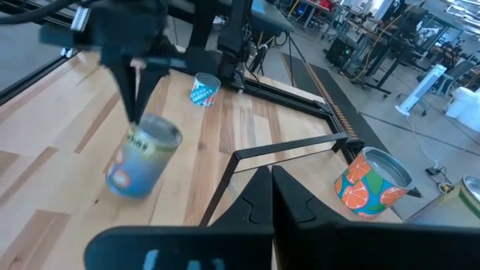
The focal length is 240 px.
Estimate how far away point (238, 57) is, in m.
0.669
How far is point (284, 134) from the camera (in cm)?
65.1
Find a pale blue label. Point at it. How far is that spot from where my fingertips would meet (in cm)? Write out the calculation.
Where the fingertips would meet: at (265, 178), depth ~ 10.9 cm
Pale blue label: at (142, 162), depth ~ 31.4 cm
Forward = object depth - fingertip depth = 31.4 - 10.9 = 20.5 cm
Right of the fingertips ~ -13.9 cm
Down from the fingertips ~ 1.4 cm
Distance = sqrt(forward**2 + right**2 + down**2) = sqrt(20.5**2 + (-13.9)**2 + 1.4**2) = 24.8 cm
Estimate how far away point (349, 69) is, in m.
5.445
